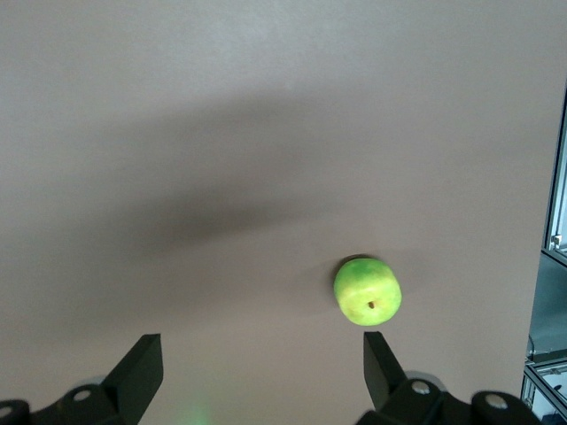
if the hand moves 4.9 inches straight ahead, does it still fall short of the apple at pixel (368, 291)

yes

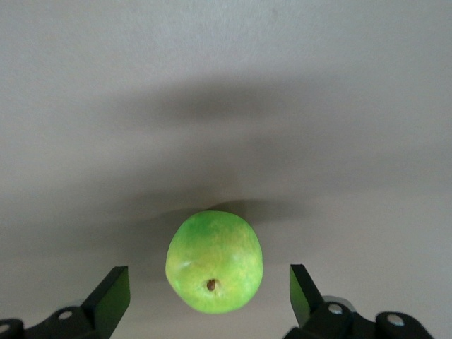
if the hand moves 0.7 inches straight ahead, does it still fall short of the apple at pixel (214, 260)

yes

